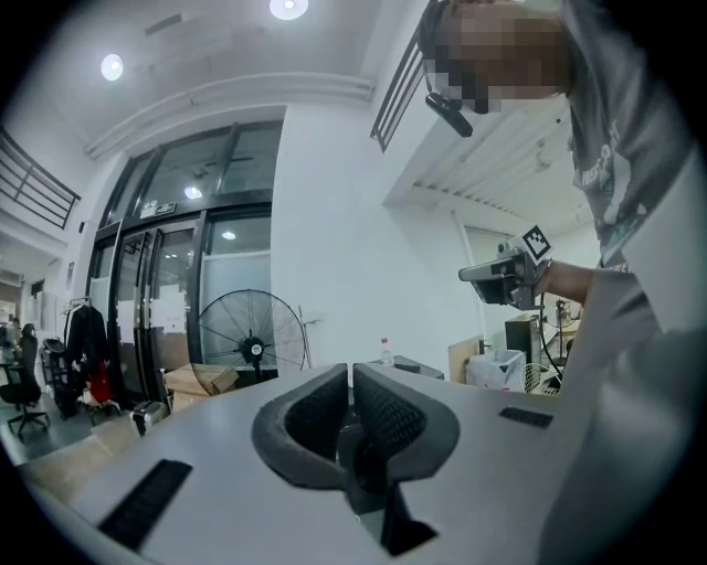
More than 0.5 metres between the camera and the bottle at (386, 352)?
Yes.
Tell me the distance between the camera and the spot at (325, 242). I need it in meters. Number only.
1.51
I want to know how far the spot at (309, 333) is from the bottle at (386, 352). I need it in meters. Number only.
0.73
